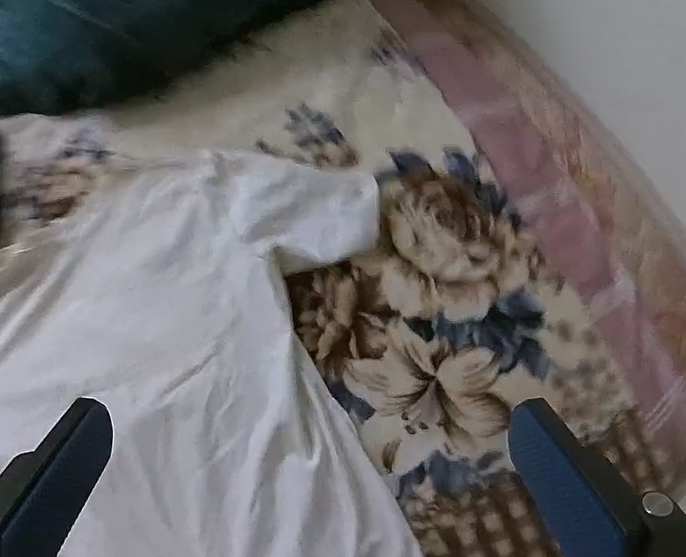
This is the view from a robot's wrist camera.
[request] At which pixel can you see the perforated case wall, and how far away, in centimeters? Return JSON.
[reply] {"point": null, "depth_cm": null}
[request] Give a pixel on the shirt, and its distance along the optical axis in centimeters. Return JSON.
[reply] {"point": [174, 359], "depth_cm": 51.4}
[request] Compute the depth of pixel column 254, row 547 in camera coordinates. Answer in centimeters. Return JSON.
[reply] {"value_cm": 43.2}
